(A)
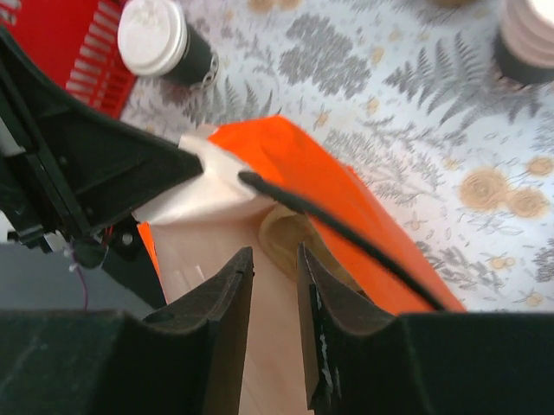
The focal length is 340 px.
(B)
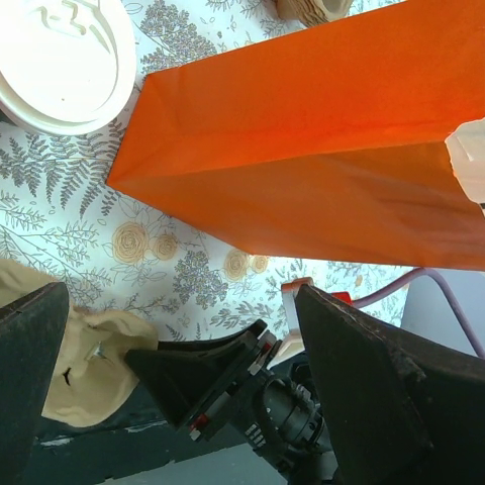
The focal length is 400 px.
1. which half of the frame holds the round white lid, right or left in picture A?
Left.
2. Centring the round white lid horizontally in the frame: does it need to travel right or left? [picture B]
Right.
